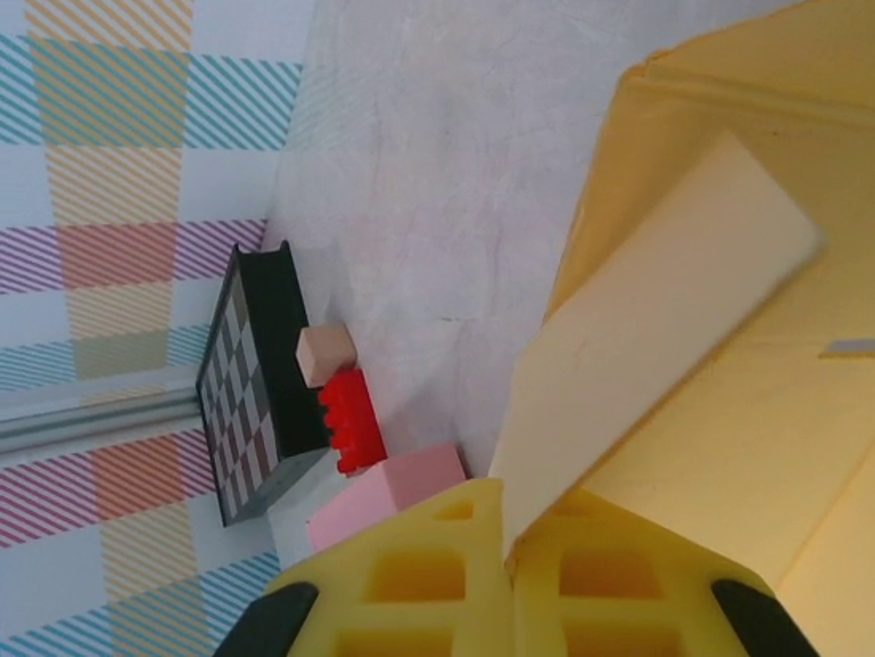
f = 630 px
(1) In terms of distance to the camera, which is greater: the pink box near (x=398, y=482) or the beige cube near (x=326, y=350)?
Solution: The beige cube
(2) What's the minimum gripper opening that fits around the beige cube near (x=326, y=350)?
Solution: Approx. 4.0 cm
